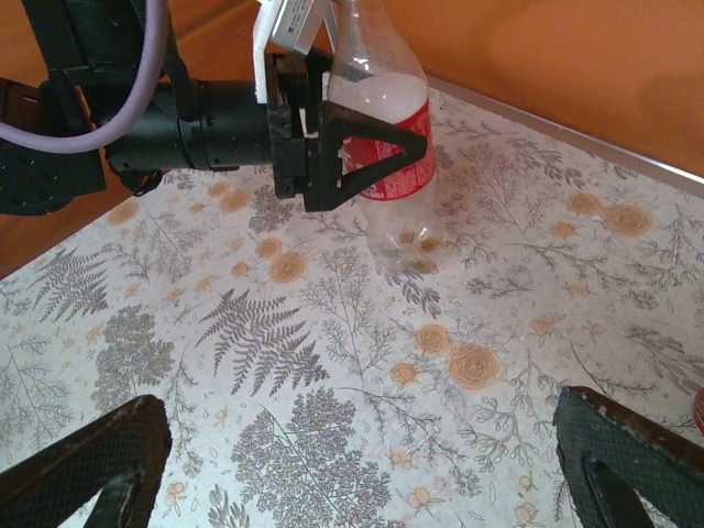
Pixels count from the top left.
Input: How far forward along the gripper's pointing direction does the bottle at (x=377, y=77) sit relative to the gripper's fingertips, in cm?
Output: 22.0 centimeters or so.
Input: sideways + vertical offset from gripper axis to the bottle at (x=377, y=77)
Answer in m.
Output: The gripper should go 0.012 meters right and 0.058 meters up.
